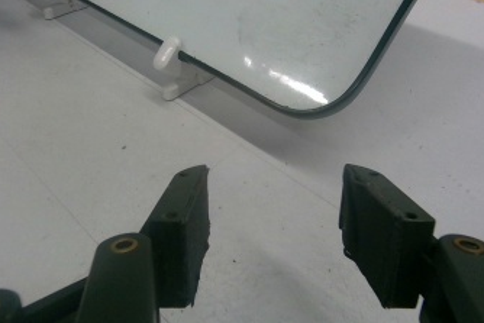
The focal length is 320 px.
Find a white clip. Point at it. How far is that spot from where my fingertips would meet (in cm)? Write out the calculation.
Where the fingertips would meet: at (272, 190), depth ≈ 11.2 cm
White clip: at (189, 74), depth ≈ 21.0 cm
Ahead = object depth − fingertip depth = 21.0 − 11.2 = 9.8 cm
Right of the fingertips ≈ -4.8 cm
Down from the fingertips ≈ -7.2 cm
Straight-line distance = √(ahead² + right² + down²) = √(9.8² + (-4.8)² + (-7.2)²) = 13.1 cm
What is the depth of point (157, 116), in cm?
20.4
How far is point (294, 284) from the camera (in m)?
0.138
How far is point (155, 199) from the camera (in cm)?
16.5
